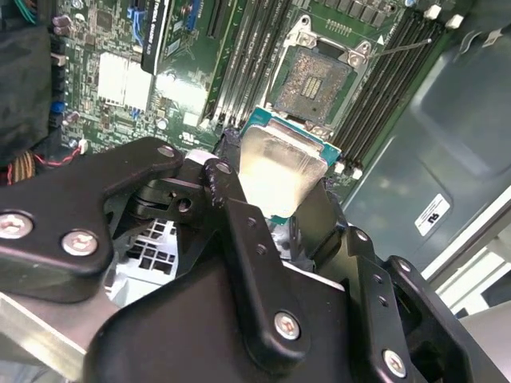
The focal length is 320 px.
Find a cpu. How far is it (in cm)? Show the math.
Location: (279, 171)
Edges: (240, 144), (311, 188)
Apparent size = sqrt((311 - 240)^2 + (188 - 144)^2) = 84 px
Physical size: about 4.0 cm
Distance from the camera = focal length * physical size / apparent size = 320 * 4.0 / 84 = 15.2 cm
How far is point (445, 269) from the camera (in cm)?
20.1
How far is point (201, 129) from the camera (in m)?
0.311
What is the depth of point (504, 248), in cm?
35.6
